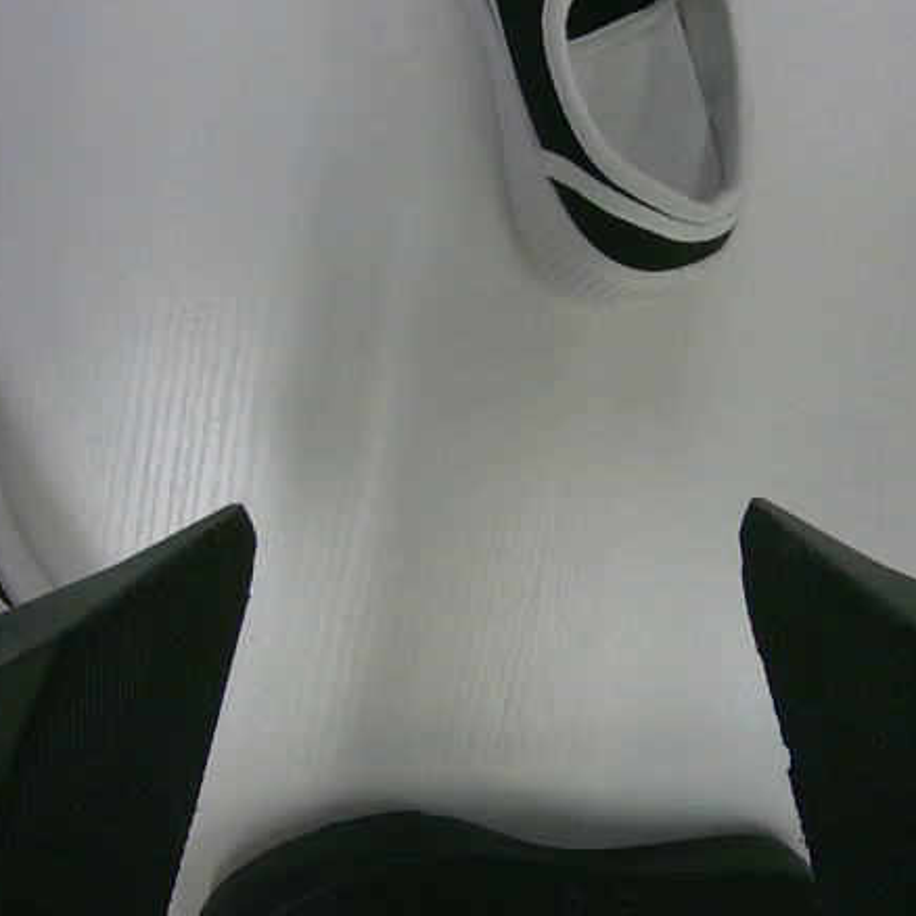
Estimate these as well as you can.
Approaching the black shoe at column 406, row 862 to sweep it apart from the sneaker at column 601, row 17: come at it from the left or right, in camera terms? Return JSON.
Answer:
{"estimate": "right"}
Looking through the camera, which side of the black shoe at column 406, row 862 does the sneaker at column 601, row 17 not sit on, left or right? Return JSON.
Answer:
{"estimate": "left"}
